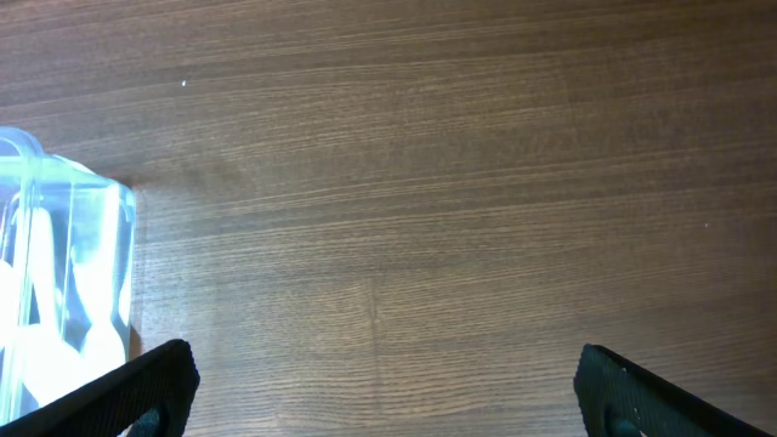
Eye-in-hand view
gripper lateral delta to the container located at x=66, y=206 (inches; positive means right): -10.0
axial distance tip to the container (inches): 8.3
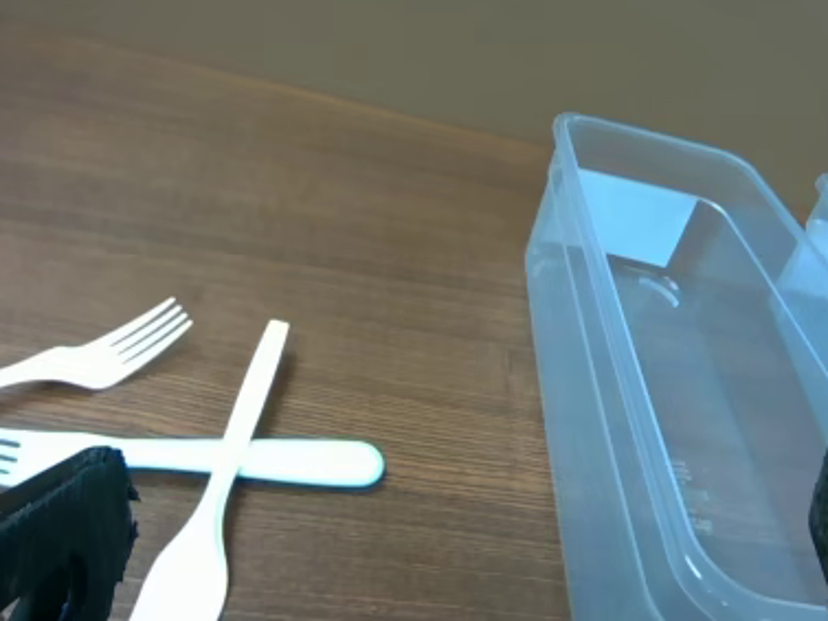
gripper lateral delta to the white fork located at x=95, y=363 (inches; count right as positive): -6.4
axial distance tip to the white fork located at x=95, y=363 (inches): 6.9
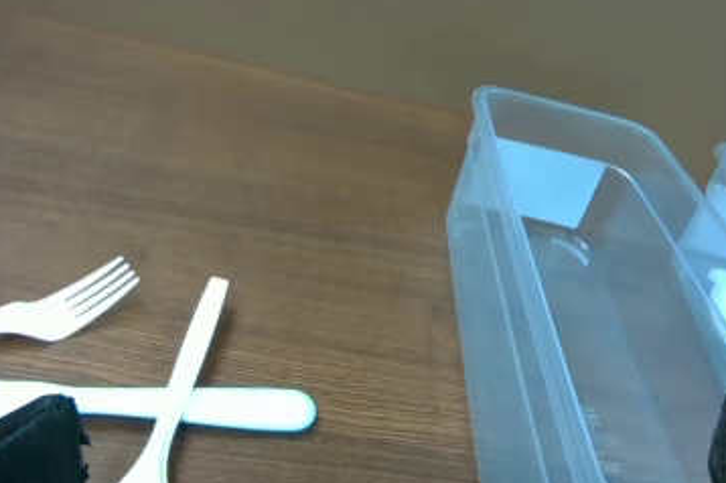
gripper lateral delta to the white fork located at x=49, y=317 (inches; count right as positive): -6.4
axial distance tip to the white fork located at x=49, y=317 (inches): 6.9
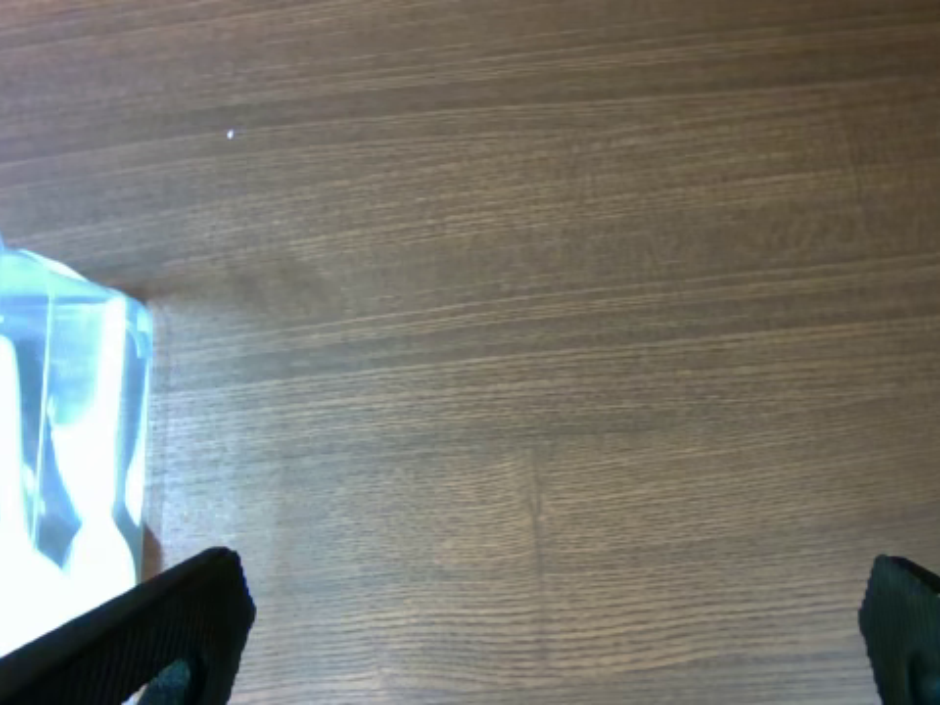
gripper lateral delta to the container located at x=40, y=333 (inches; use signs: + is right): -10.0
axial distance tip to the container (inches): 8.3
